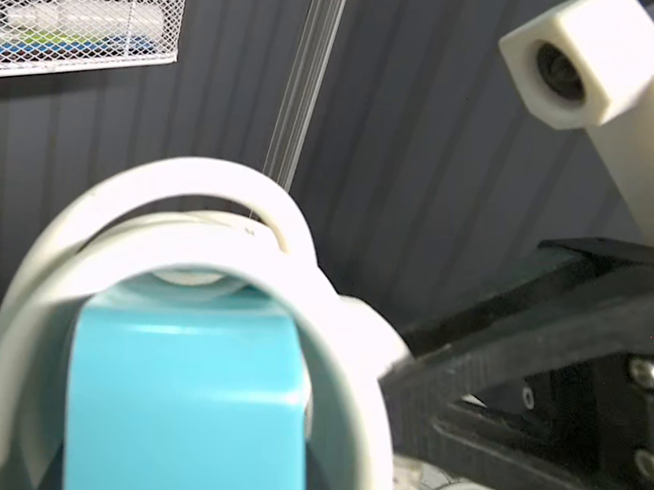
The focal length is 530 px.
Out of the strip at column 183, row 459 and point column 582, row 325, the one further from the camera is point column 582, row 325.
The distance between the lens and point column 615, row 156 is 18 centimetres.
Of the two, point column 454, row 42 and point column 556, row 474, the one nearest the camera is point column 556, row 474.
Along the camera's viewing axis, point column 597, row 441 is 17 centimetres out.
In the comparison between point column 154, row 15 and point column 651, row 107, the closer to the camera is point column 651, row 107.
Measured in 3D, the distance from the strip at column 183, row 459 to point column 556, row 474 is 12 centimetres.
